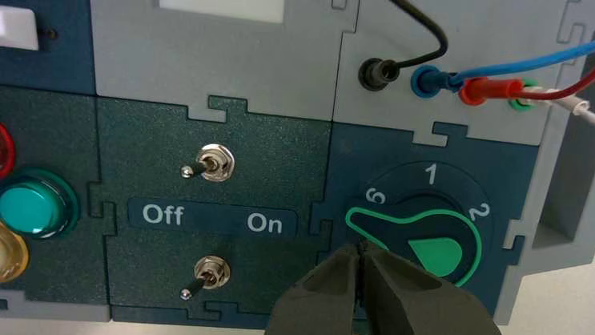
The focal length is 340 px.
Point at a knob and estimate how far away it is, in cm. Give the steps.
Location: (38, 200)
Endpoints: (39, 169), (39, 237)
Size in the image = 237 - 169 = 68 px
Actual size: about 3.0 cm
Distance from the camera = focal length * actual size / size in the image = 340 * 3.0 / 68 = 15.0 cm
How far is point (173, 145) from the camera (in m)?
0.15
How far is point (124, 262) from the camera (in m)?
0.16
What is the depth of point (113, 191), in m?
0.15
